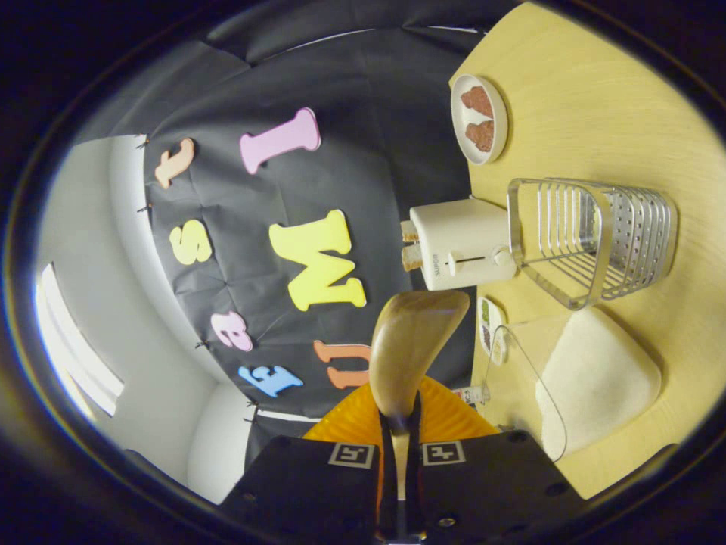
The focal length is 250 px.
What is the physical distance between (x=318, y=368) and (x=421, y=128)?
1129 millimetres

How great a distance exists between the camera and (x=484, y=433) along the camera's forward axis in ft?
0.217

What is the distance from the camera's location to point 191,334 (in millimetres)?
1131

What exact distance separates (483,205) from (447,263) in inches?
5.90

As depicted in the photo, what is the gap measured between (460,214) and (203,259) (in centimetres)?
104.3

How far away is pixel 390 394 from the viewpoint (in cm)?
9.1

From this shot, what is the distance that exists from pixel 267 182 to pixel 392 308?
798mm

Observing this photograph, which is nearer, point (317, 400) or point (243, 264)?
point (243, 264)

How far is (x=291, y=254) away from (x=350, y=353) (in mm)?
498

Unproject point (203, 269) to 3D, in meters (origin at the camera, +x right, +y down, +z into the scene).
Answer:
(-0.724, -0.022, 0.928)

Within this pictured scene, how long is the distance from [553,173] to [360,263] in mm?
642

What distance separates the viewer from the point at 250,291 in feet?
3.035

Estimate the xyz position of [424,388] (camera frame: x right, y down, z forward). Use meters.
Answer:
(0.031, 0.070, 0.112)

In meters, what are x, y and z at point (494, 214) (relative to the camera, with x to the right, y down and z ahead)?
(0.205, -0.106, 0.333)

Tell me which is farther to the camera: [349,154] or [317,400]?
[317,400]

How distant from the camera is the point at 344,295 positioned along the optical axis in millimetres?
856

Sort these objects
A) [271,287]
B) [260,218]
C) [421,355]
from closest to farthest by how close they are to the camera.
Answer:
[421,355] < [260,218] < [271,287]

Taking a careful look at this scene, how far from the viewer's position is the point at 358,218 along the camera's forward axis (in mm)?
727

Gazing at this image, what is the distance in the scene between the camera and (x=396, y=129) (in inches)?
23.09

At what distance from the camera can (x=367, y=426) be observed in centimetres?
8.2

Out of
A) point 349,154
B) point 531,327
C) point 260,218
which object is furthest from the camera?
point 260,218

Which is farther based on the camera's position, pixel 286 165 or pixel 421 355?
pixel 286 165

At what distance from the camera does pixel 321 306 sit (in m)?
0.894
